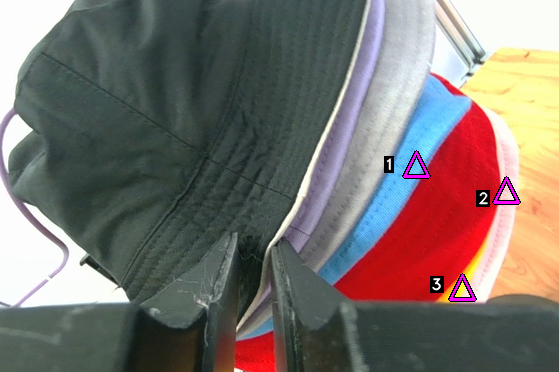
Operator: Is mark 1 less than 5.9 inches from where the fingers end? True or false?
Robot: True
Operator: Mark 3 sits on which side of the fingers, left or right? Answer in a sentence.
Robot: In the photo, mark 3 is found to the right of the gripper.
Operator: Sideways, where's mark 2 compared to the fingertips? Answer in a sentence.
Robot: The side offset from the fingertips to mark 2 works out to 4.2 inches to the right.
